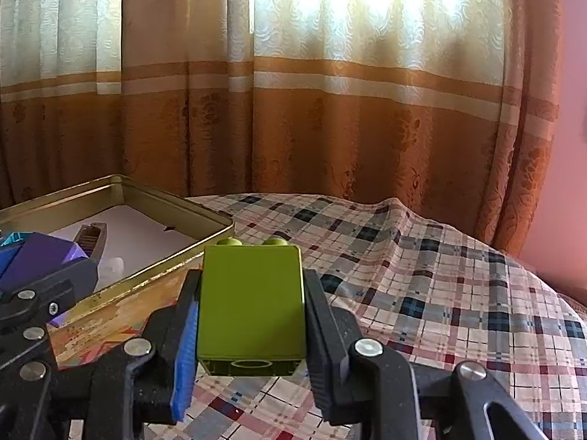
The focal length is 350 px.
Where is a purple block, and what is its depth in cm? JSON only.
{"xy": [37, 255], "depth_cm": 14.7}
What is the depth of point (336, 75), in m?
0.630
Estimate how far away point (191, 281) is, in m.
0.108
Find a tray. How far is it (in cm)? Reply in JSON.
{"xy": [158, 196], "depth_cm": 38.0}
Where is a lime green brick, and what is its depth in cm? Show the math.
Position in the image: (252, 304)
Opposite edges: (199, 307), (303, 307)
Span in pixels = 303 − 199 = 104 px
Real span ≈ 3.1 cm
Depth = focal length × real span / span in pixels = 350 × 3.1 / 104 = 10.4 cm
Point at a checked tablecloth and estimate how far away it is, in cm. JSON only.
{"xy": [445, 299], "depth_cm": 27.0}
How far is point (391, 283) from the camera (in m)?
0.300
